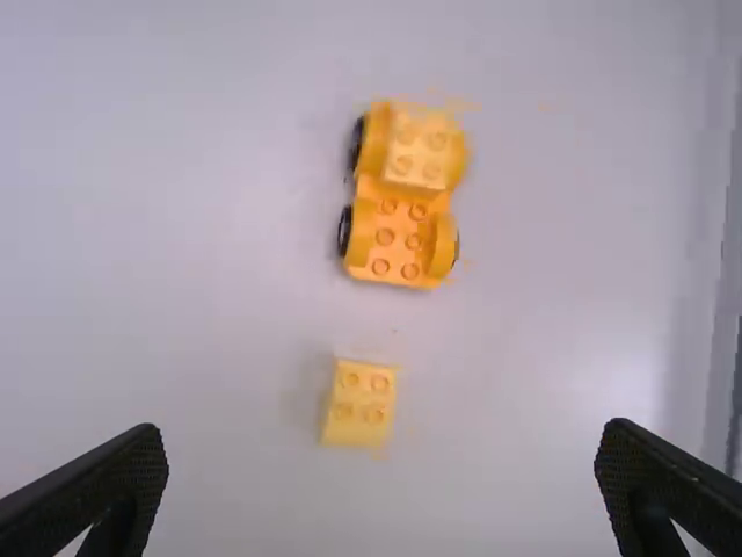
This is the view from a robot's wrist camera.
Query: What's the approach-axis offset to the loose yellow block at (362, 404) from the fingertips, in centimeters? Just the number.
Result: 11.1
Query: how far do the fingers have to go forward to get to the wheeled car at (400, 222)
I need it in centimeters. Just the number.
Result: 15.7
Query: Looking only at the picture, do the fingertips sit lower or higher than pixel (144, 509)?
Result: higher
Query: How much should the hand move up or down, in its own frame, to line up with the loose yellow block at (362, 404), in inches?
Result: down by 3.3
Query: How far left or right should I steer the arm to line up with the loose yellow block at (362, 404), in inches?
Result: left by 0.4
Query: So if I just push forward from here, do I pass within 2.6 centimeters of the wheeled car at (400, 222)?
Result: yes
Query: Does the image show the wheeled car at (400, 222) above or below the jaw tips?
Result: above
